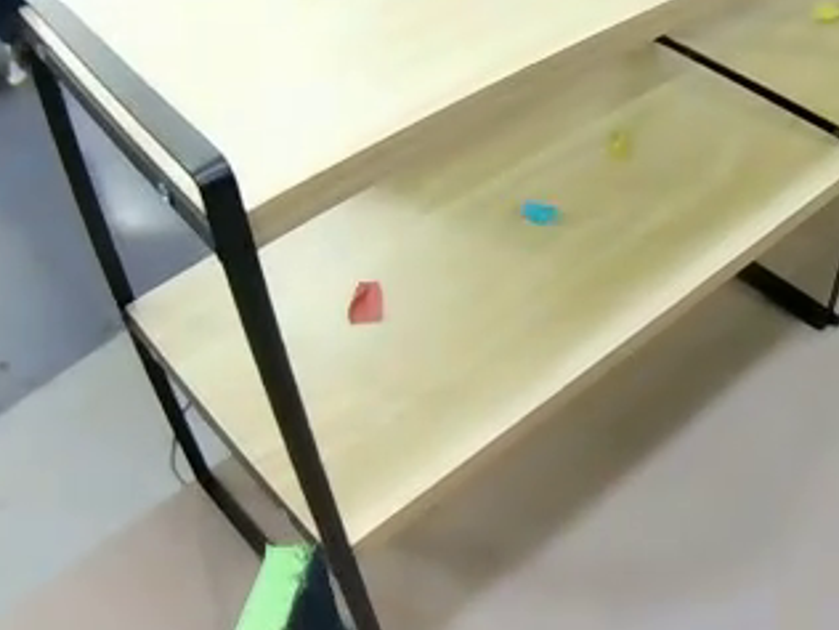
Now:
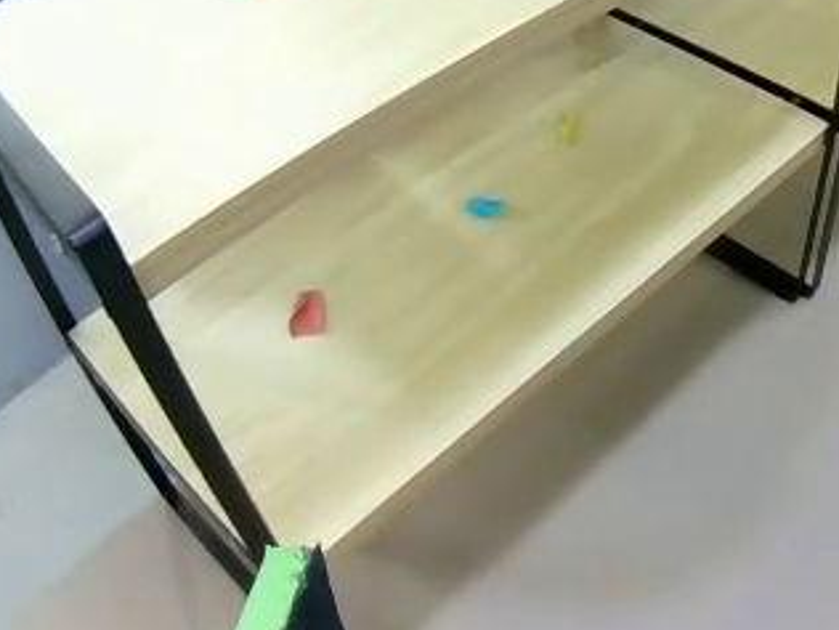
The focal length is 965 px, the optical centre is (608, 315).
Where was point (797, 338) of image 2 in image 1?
[823, 364]
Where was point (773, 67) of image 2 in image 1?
[816, 100]
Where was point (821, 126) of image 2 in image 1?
out of view
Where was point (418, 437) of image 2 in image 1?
[471, 424]
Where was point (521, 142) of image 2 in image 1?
[574, 156]
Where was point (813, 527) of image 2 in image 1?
[835, 544]
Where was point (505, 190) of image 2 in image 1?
[559, 198]
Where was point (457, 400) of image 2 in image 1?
[510, 391]
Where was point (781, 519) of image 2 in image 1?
[805, 535]
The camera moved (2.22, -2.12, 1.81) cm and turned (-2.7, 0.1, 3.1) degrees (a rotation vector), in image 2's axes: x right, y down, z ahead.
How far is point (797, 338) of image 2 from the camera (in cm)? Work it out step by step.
Same point in image 1: (823, 364)
Lens distortion: small
Corrected for the turn = (823, 364) rotated by (2.7, -0.1, -3.1) degrees = (822, 307)
Disparity in y = 307 - 338 = -31 px
Pixels from centre = 307 - 315 = -8 px
Depth = (focal length × move down - pixels from centre × move ahead) / disparity = (965 × (-2.12) - (-8) × 1.81) / (-31) = (-2045.8 - (-14.48)) / (-31) = -2031.32 / (-31) = 65.5 cm
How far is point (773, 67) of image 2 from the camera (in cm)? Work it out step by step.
Same point in image 1: (816, 100)
Lens distortion: small
Corrected for the turn = (816, 100) rotated by (2.7, -0.1, -3.1) degrees = (803, 41)
Disparity in x = 803 - 773 = 30 px
Pixels from centre = 803 - 608 = 195 px
Depth = (focal length × move right - pixels from centre × move ahead) / disparity = (965 × 2.22 - 195 × 1.81) / 30 = (2142.3 - 352.95) / 30 = 1789.35 / 30 = 59.6 cm
